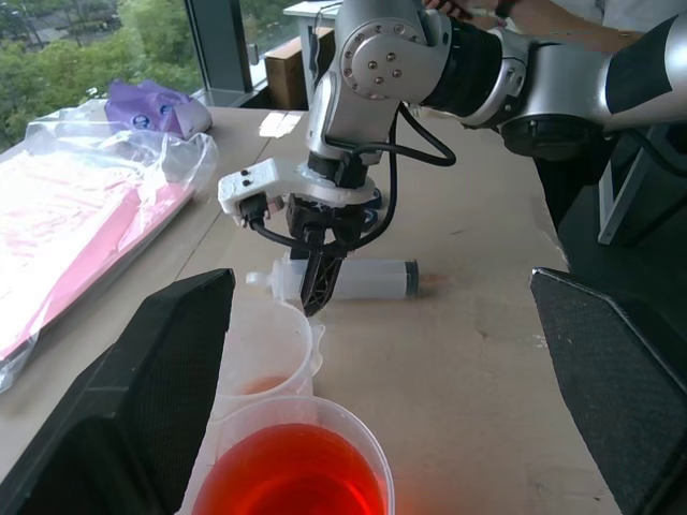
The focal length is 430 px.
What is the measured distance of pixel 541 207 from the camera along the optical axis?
466mm

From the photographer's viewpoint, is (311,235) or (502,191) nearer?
(311,235)

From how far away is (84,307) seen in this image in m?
0.376

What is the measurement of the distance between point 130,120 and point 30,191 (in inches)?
6.94

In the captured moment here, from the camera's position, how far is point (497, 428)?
11.14 inches

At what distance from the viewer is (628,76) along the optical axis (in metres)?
0.253

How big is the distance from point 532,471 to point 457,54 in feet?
0.849

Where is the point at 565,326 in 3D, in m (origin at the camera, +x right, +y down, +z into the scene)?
(0.045, 0.013, 0.086)

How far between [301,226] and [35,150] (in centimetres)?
46.1

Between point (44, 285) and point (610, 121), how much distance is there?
444 millimetres

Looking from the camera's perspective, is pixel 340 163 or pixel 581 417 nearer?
pixel 581 417

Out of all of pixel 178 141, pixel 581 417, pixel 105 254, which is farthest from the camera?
pixel 178 141

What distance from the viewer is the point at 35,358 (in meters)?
0.333

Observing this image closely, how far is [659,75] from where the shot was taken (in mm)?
238

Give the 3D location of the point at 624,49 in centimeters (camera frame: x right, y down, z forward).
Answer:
(17.6, -13.5, 26.5)

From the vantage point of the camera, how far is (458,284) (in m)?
0.386

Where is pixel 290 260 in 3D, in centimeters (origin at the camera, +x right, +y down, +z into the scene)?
(-4.4, -0.3, 36.4)

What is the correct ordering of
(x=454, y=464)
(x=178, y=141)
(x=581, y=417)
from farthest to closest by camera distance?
(x=178, y=141) > (x=454, y=464) > (x=581, y=417)

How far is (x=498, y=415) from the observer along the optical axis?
291mm

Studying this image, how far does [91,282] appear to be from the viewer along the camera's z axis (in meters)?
0.389

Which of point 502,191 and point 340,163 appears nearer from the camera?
point 340,163

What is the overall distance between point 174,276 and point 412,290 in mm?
223

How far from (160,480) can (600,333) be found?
3.01 inches
